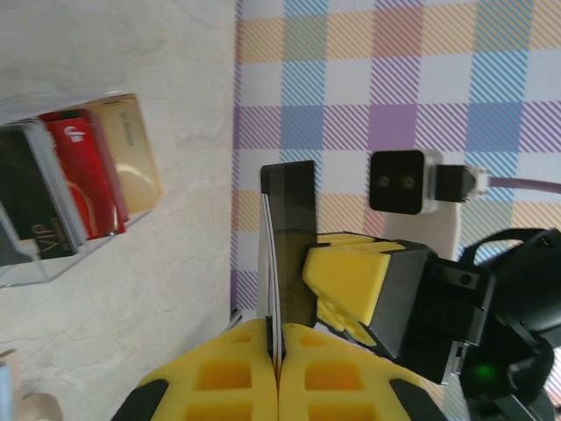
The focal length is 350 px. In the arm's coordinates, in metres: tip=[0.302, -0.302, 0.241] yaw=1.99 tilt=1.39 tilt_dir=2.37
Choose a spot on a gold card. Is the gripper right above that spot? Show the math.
Gold card: at (131, 158)
Spot straight below the gripper: left of the picture
Gap right in the picture ≈ 0.149 m
Gap up in the picture ≈ 0.062 m
Picture right, in the arm's axes = (cos(yaw), sin(yaw)) = (cos(1.99), sin(1.99)) = (-0.407, 0.913)
Picture up, in the arm's axes = (-sin(yaw), cos(yaw)) = (-0.913, -0.407)
Move = gap right × picture right + gap up × picture up = 0.149 × (-0.407, 0.913) + 0.062 × (-0.913, -0.407) = (-0.117, 0.111) m
New position = tip + move = (0.302, -0.302) + (-0.117, 0.111) = (0.185, -0.191) m
Length of the move = √((-0.117)² + 0.111²) = 0.161 m
Lined up (within 0.02 m)? 0.161 ≥ 0.02, so no
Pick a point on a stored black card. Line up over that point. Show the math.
Stored black card: at (26, 207)
Spot straight below the gripper: left of the picture
Gap right in the picture ≈ 0.083 m
Gap up in the picture ≈ 0.029 m
Picture right, in the arm's axes = (cos(yaw), sin(yaw)) = (cos(1.99), sin(1.99)) = (-0.407, 0.913)
Picture up, in the arm's axes = (-sin(yaw), cos(yaw)) = (-0.913, -0.407)
Move = gap right × picture right + gap up × picture up = 0.083 × (-0.407, 0.913) + 0.029 × (-0.913, -0.407) = (-0.060, 0.064) m
New position = tip + move = (0.302, -0.302) + (-0.060, 0.064) = (0.242, -0.238) m
Length of the move = √((-0.060)² + 0.064²) = 0.088 m
Lined up to begin with (within 0.02 m)? 0.088 ≥ 0.02, so no
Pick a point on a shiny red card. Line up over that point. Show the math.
Shiny red card: at (83, 167)
Spot straight below the gripper: left of the picture
Gap right in the picture ≈ 0.116 m
Gap up in the picture ≈ 0.054 m
Picture right, in the arm's axes = (cos(yaw), sin(yaw)) = (cos(1.99), sin(1.99)) = (-0.407, 0.913)
Picture up, in the arm's axes = (-sin(yaw), cos(yaw)) = (-0.913, -0.407)
Move = gap right × picture right + gap up × picture up = 0.116 × (-0.407, 0.913) + 0.054 × (-0.913, -0.407) = (-0.097, 0.084) m
New position = tip + move = (0.302, -0.302) + (-0.097, 0.084) = (0.205, -0.218) m
Length of the move = √((-0.097)² + 0.084²) = 0.128 m
Lined up to begin with (within 0.02 m)? 0.128 ≥ 0.02, so no
